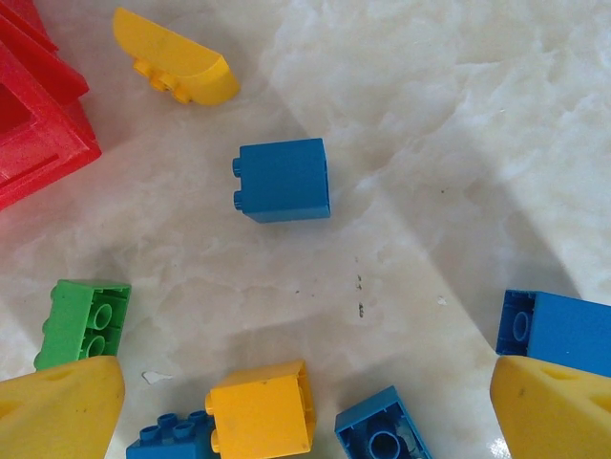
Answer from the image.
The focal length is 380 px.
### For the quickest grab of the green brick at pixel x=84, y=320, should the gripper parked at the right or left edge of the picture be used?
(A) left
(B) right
A

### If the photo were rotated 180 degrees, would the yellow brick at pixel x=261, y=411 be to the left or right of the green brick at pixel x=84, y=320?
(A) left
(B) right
A

